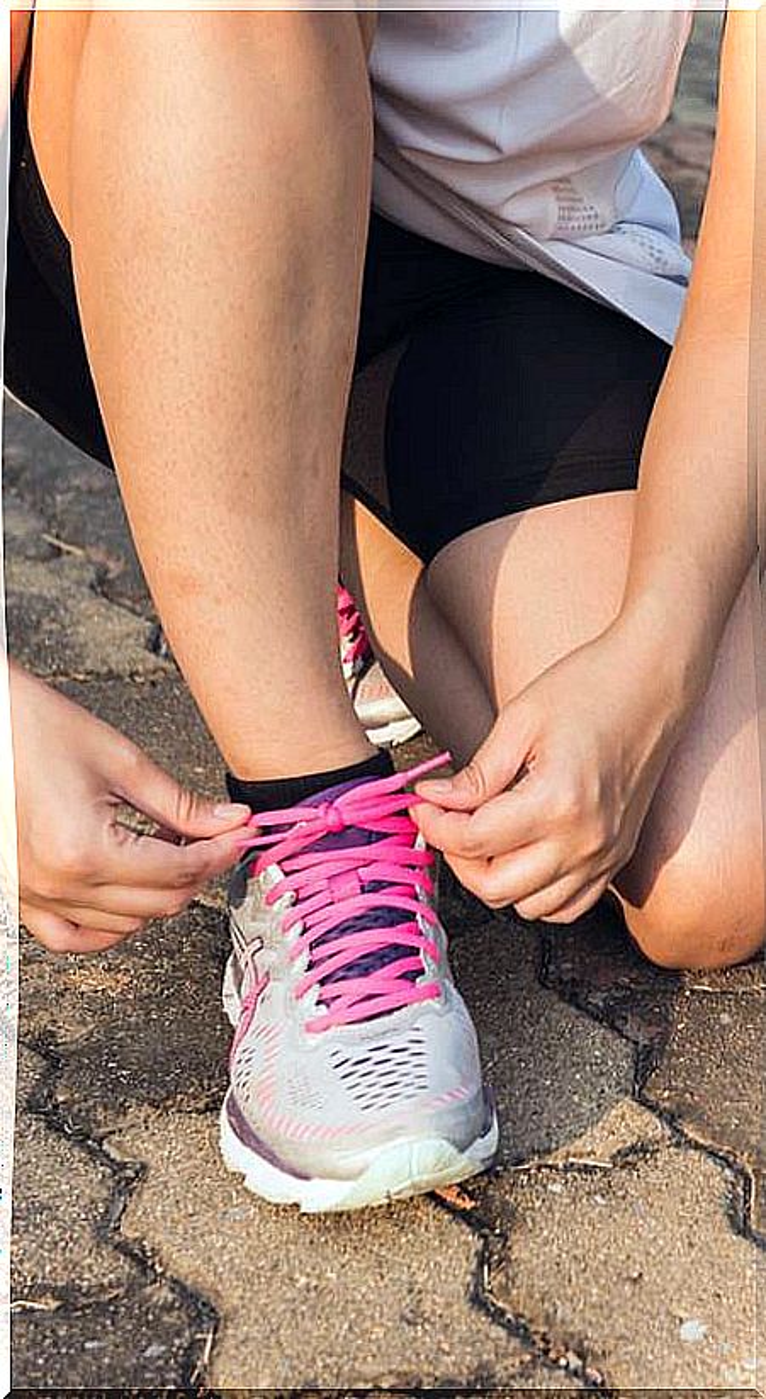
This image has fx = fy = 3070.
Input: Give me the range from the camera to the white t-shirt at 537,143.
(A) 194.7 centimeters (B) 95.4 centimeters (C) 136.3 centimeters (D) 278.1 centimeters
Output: C
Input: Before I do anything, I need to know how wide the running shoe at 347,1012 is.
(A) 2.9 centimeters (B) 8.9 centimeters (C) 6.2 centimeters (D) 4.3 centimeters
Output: B
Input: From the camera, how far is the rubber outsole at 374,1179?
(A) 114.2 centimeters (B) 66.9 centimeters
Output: A
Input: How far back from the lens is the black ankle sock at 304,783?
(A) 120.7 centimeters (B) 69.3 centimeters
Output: A
